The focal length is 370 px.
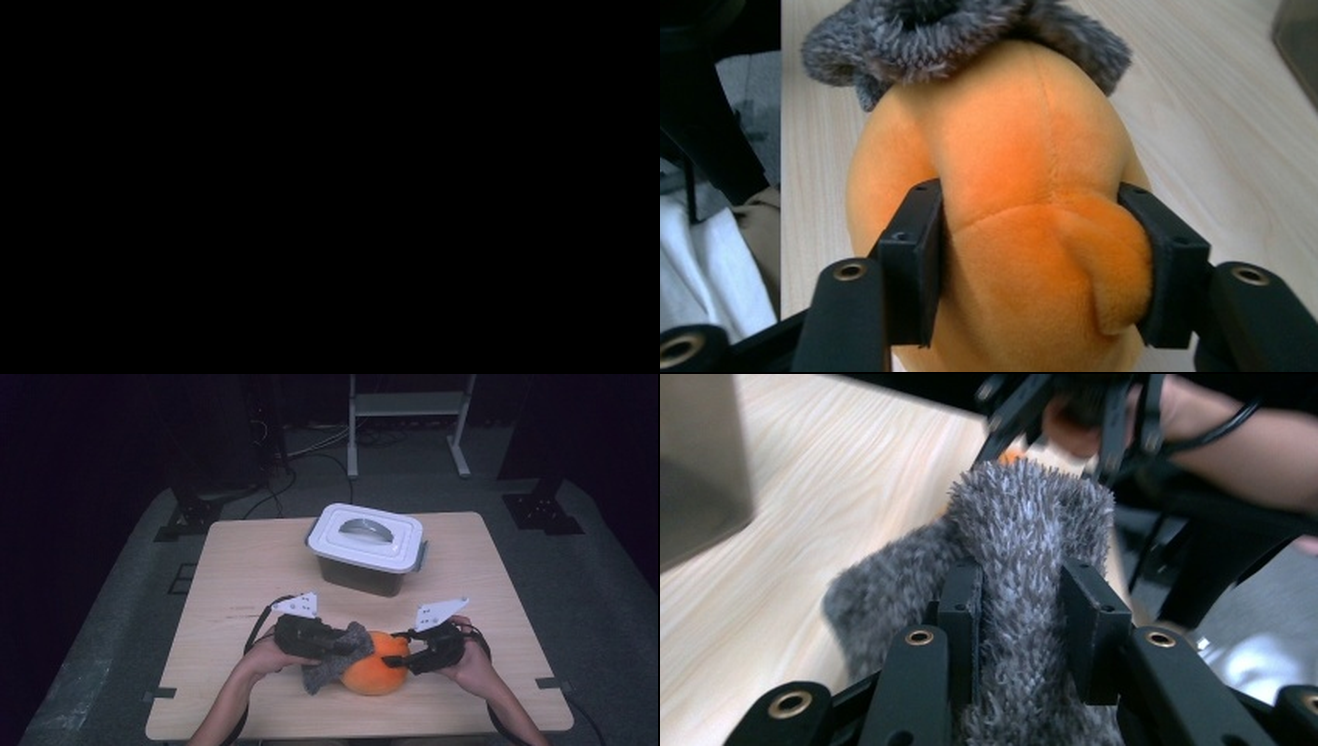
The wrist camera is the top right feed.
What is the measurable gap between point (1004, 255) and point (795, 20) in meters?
0.385

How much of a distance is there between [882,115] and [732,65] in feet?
5.778

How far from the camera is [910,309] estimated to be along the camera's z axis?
0.071 m

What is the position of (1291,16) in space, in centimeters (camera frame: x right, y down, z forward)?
(20.2, -11.3, 24.3)

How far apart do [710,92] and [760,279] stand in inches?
7.98

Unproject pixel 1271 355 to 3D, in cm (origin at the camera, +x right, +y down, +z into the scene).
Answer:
(3.7, 2.2, 4.8)

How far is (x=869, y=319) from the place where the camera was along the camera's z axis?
0.055 meters

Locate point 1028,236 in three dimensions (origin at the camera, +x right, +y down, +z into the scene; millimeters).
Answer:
(8, 10, 76)

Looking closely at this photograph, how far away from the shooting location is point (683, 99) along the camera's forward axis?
1.111 ft

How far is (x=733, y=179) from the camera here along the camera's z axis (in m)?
0.431

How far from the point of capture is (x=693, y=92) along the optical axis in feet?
1.112

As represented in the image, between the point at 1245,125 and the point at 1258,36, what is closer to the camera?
the point at 1245,125

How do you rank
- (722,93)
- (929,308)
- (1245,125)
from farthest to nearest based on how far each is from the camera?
(722,93) → (1245,125) → (929,308)

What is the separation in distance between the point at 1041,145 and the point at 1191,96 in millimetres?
210

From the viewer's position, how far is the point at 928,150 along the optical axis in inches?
3.79

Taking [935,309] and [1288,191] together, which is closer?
[935,309]

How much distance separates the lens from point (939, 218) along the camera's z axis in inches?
3.37

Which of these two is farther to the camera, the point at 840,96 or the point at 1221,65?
the point at 840,96

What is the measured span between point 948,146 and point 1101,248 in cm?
4.2

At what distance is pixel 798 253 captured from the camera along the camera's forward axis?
0.697ft

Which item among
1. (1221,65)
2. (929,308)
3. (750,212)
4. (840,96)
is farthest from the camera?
(750,212)

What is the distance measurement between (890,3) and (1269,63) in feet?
0.904

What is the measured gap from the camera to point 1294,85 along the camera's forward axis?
23.9 centimetres
